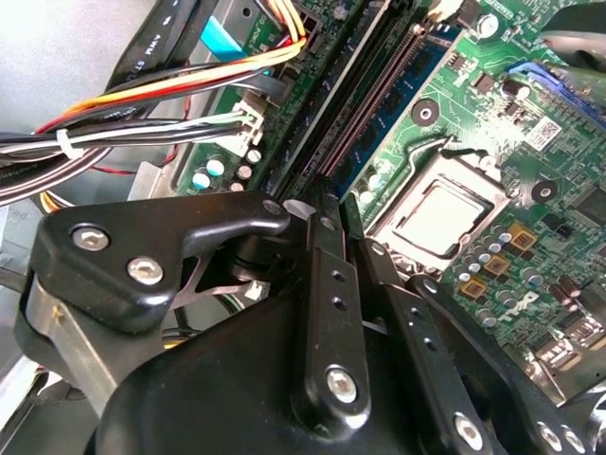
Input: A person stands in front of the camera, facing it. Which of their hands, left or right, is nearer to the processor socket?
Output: Left.
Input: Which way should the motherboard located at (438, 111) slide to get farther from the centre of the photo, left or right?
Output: Right.
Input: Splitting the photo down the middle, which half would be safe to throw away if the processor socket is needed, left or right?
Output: Left.
